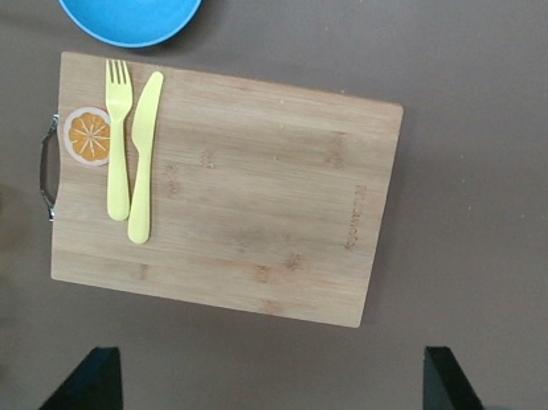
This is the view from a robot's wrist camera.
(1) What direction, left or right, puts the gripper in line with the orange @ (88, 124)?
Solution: left
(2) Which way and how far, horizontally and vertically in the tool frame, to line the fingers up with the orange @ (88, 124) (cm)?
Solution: left 20.1 cm, up 7.1 cm
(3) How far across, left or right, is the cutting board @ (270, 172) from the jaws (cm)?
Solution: left 2.5 cm
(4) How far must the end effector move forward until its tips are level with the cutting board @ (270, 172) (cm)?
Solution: 34.2 cm
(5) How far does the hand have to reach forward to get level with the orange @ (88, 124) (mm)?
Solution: 337 mm
